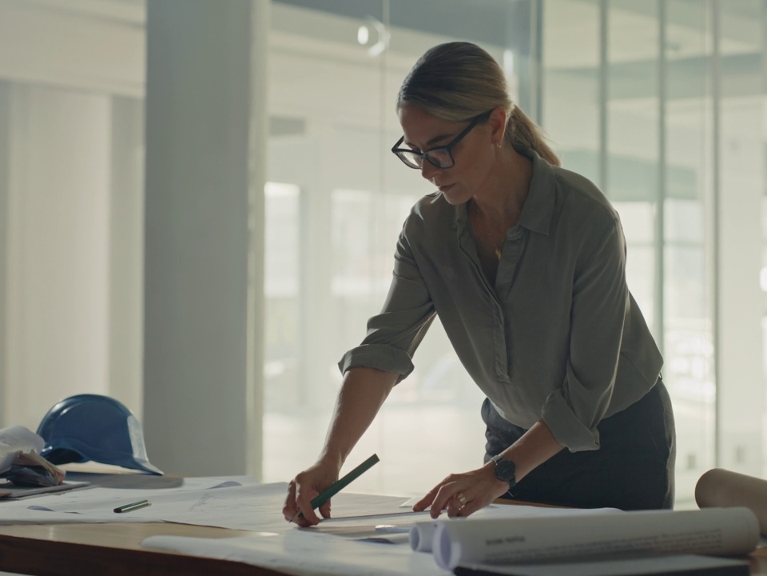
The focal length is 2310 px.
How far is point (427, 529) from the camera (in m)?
3.472
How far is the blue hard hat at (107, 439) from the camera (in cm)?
400.5
